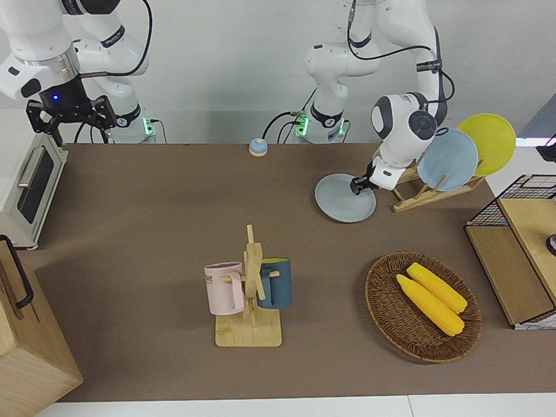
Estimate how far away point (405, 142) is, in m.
0.836
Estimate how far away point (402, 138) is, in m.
0.838
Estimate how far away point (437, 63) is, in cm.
87.1
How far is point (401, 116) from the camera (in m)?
0.846
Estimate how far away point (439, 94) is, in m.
0.886
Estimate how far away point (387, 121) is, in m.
0.872
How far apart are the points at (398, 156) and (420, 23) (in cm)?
30.6
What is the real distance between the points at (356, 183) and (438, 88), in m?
0.311
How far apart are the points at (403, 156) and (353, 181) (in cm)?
19.8
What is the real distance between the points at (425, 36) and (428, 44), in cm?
2.3
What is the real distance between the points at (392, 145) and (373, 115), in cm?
10.9
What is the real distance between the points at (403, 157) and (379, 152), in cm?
7.3
